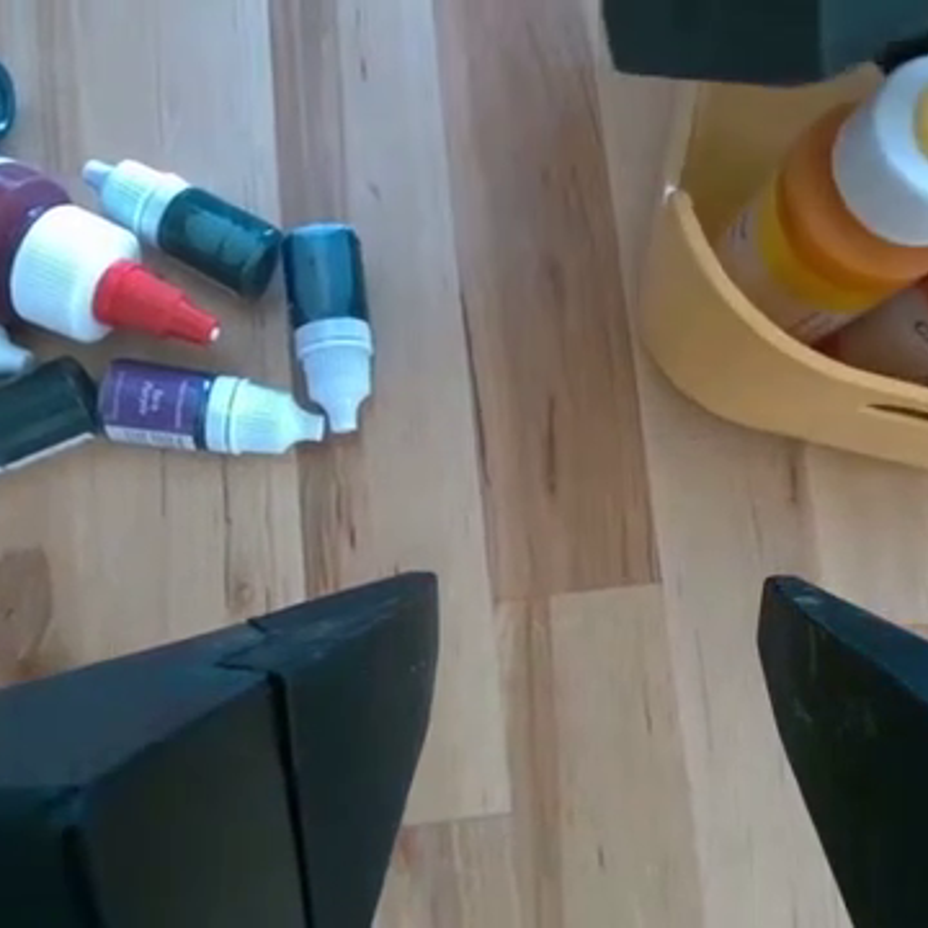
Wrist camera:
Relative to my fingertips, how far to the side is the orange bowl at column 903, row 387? From here, 57 mm to the right.
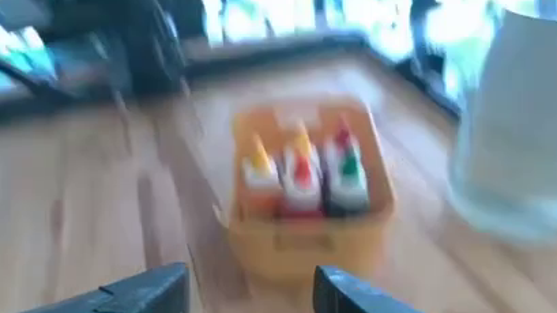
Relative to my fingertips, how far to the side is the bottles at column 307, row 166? From here, 59 mm to the right.
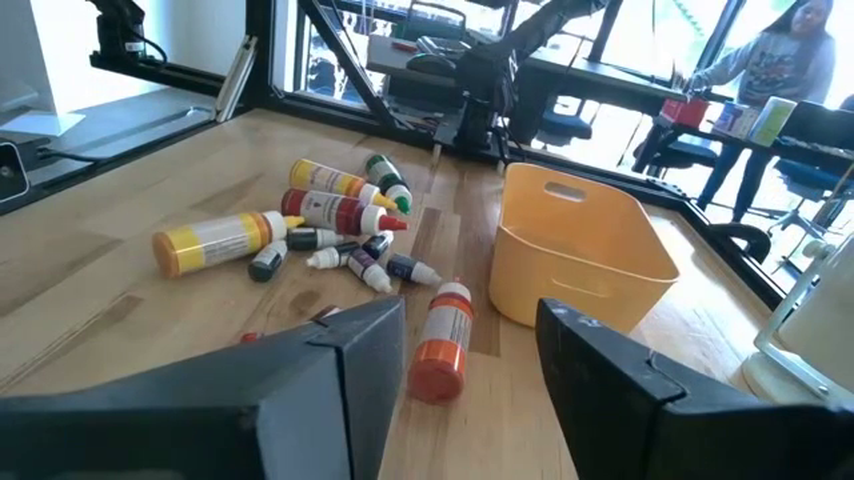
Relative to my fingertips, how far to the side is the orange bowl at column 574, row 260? From here, 87 mm to the right.
